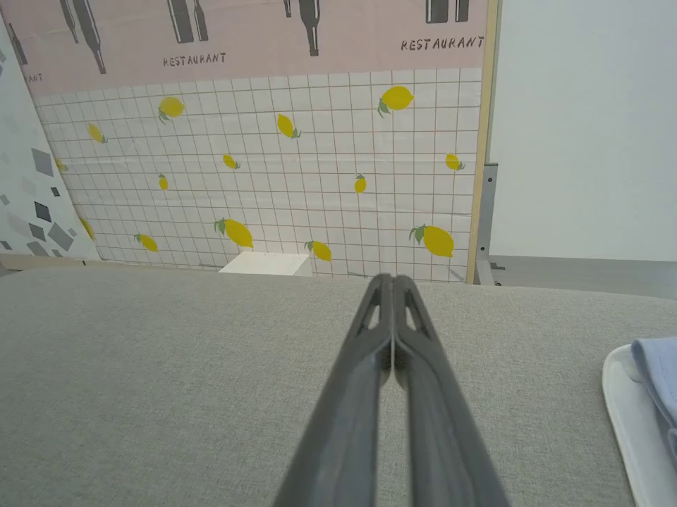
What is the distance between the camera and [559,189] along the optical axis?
923 millimetres

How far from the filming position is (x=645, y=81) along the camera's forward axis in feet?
2.469

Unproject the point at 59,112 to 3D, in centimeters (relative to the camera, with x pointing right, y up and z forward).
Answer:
(-80.7, 41.1, 107.2)

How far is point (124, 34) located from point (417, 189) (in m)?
0.837

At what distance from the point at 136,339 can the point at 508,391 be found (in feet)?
1.197

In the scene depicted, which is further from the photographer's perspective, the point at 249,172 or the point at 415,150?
the point at 249,172

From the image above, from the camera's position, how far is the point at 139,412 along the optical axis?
0.961ft

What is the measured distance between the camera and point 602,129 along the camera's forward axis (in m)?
0.827

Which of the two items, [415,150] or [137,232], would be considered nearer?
[415,150]

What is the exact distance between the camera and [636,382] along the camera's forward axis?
0.839 feet

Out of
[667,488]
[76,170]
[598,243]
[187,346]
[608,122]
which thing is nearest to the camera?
[667,488]

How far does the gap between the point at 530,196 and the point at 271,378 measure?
93.4 centimetres

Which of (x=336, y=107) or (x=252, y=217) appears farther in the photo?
(x=252, y=217)

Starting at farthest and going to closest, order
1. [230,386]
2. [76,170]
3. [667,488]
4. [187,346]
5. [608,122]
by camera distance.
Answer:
[76,170], [608,122], [187,346], [230,386], [667,488]

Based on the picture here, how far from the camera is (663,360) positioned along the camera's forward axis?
0.225m

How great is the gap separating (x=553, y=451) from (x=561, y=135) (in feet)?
2.978

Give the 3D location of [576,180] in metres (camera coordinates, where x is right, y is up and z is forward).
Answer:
(0.667, 0.205, 0.898)

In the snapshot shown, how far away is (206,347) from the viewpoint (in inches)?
14.06

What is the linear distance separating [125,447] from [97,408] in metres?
0.059

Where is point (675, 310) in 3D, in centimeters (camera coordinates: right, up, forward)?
(38.7, -6.6, 34.9)

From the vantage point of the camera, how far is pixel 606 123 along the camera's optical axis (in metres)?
0.819

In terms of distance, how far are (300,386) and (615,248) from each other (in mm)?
1084

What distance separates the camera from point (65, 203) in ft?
4.060
